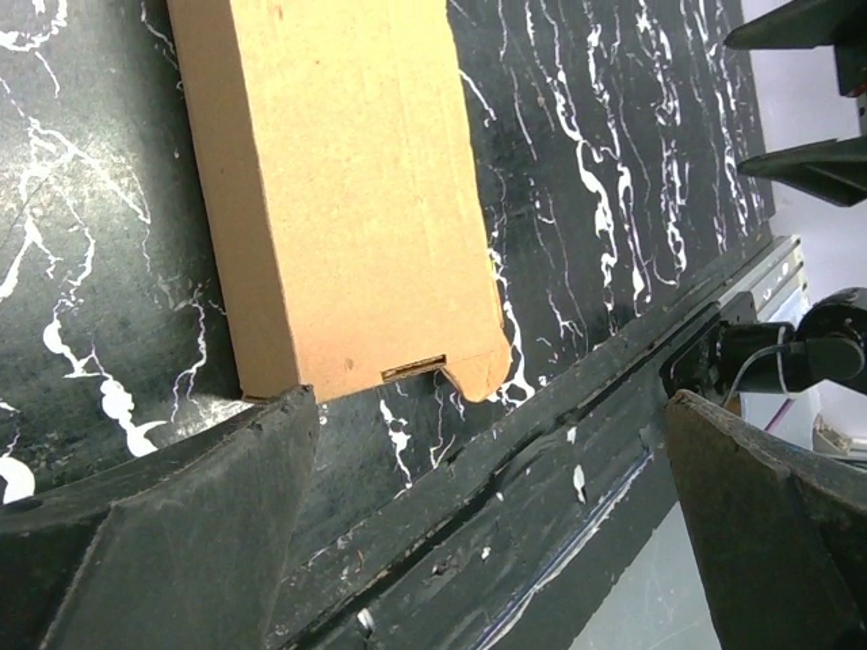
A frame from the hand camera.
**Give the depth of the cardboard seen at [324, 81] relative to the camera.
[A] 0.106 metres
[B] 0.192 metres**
[B]

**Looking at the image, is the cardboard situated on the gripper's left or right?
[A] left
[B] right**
[A]

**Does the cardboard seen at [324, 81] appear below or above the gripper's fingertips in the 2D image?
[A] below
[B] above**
[B]

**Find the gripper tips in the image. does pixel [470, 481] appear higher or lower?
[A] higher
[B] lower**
[B]

